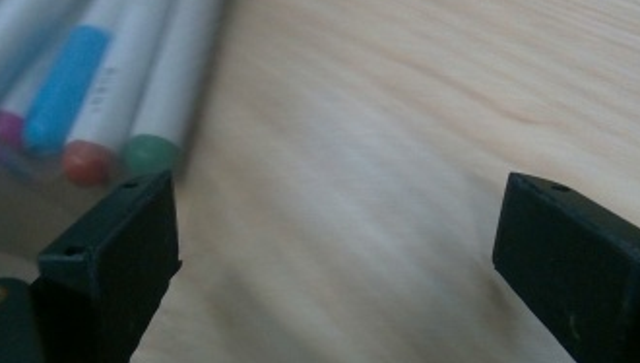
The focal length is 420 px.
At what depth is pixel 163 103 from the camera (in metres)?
0.140

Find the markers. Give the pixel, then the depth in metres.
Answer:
(59,61), 0.143 metres

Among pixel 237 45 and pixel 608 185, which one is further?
pixel 237 45

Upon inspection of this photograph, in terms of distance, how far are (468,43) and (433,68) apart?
1.8cm

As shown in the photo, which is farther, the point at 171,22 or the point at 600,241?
the point at 171,22

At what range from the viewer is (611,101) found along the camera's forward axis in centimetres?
13.4

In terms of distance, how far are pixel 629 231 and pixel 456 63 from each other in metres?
0.092

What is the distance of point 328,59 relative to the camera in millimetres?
153

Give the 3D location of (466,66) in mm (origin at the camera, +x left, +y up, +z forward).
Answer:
(-50, 39, 146)

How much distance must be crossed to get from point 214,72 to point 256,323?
0.303 feet

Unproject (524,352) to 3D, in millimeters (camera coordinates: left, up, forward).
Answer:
(-47, -40, 101)

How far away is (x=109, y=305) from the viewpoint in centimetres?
6.4

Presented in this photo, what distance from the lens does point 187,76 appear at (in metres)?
0.149

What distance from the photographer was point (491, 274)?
0.111 m

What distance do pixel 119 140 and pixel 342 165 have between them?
0.233 feet

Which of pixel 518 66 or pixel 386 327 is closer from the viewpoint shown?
pixel 386 327

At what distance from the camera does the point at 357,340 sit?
0.344 feet

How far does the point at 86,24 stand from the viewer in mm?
151
